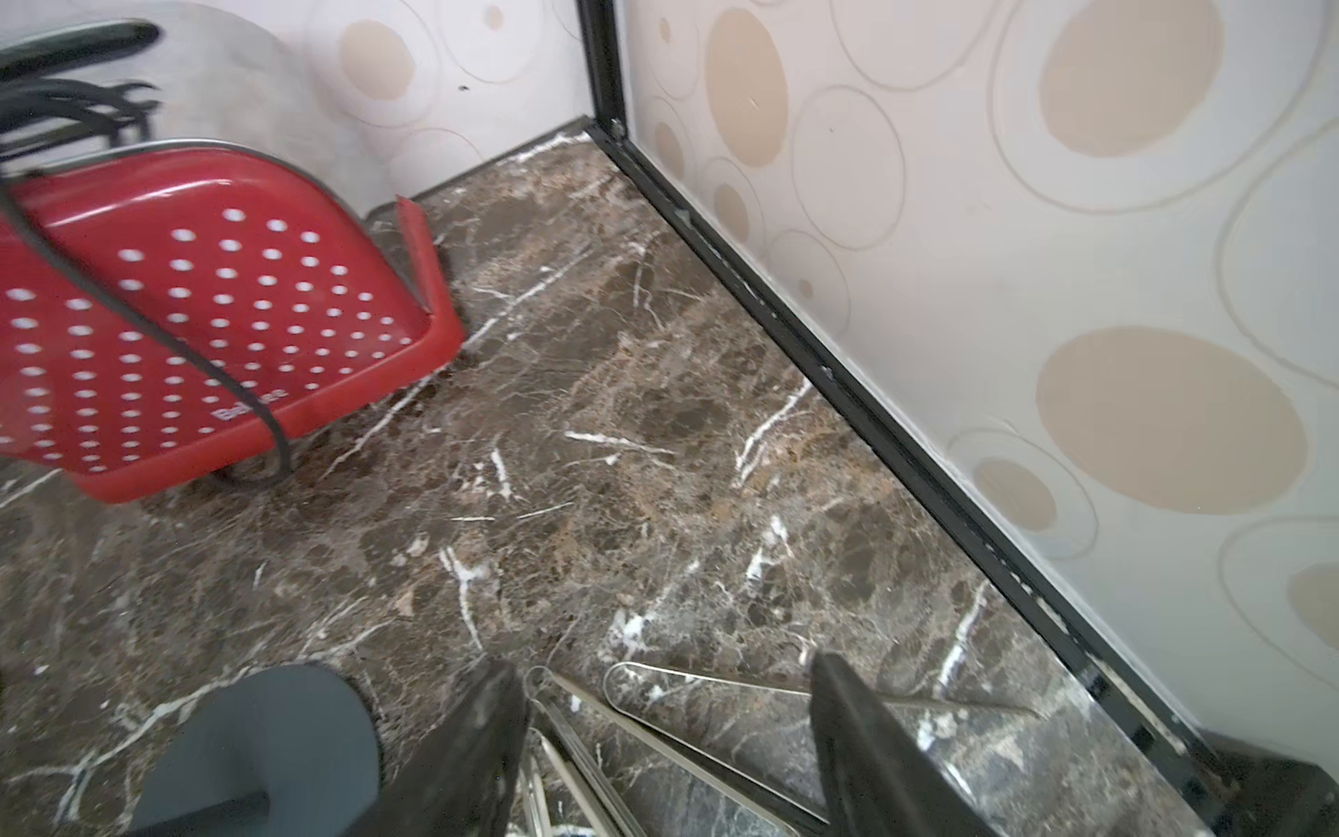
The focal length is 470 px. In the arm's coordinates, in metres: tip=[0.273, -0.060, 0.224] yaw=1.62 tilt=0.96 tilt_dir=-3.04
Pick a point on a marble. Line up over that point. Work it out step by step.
Marble: pixel (616, 495)
Spot straight below the gripper: (693, 684)
Gap right in the picture ≈ -0.054 m
Gap up in the picture ≈ 0.111 m
Picture right, in the arm's axes = (cos(yaw), sin(yaw)) = (cos(1.62), sin(1.62)) = (-0.049, 0.999)
Picture up, in the arm's axes = (-sin(yaw), cos(yaw)) = (-0.999, -0.049)
Move = gap right × picture right + gap up × picture up = -0.054 × (-0.049, 0.999) + 0.111 × (-0.999, -0.049) = (-0.108, -0.059) m
Target = tip + move = (0.273, -0.060) + (-0.108, -0.059) = (0.165, -0.119) m
Length of the move = √((-0.108)² + (-0.059)²) = 0.123 m
Lined up to begin with (within 0.02 m)? 0.123 ≥ 0.02, so no
